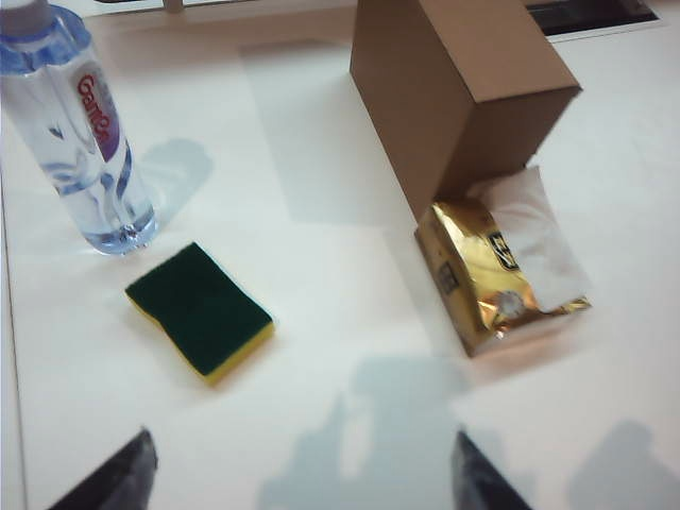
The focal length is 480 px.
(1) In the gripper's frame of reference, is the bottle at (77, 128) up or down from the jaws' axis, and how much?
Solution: 2 millimetres up
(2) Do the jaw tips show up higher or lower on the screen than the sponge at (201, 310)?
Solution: Lower
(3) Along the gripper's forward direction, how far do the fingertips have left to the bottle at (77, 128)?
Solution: 239 millimetres
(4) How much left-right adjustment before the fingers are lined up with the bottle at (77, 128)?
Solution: 164 millimetres left
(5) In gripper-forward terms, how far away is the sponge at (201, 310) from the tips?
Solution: 256 millimetres
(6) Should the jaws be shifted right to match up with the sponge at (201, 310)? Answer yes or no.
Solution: No
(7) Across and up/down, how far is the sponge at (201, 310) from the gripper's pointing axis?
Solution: 113 millimetres left, 149 millimetres down
